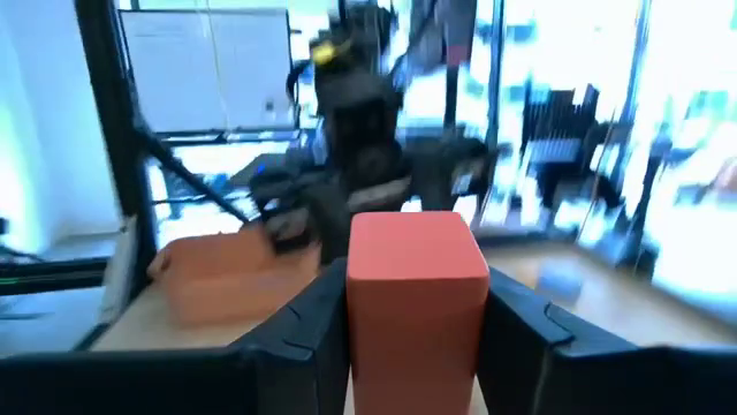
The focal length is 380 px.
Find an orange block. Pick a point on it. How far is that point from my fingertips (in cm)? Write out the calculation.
Where the fingertips would meet: pixel (414, 272), depth ~ 10.9 cm
Orange block: pixel (418, 269), depth ~ 7.8 cm
Ahead = object depth - fingertip depth = 7.8 - 10.9 = -3.1 cm
Right of the fingertips ~ -0.2 cm
Down from the fingertips ~ -0.6 cm
Distance = sqrt(ahead**2 + right**2 + down**2) = sqrt((-3.1)**2 + (-0.2)**2 + (-0.6)**2) = 3.2 cm
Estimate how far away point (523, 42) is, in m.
2.74
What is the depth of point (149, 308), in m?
0.51
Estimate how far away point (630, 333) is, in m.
0.44
